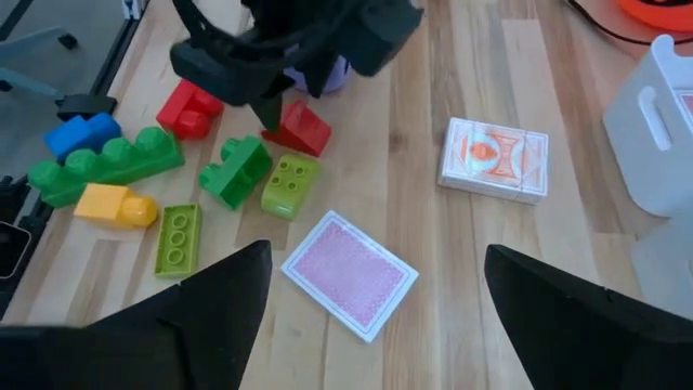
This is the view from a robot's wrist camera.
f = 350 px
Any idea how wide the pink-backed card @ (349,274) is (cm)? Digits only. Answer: 9.1
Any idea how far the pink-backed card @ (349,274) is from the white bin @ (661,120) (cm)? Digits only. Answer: 27.8
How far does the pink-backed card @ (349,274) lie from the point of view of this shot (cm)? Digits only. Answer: 27.9
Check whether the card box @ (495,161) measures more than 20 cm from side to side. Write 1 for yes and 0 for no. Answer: 0
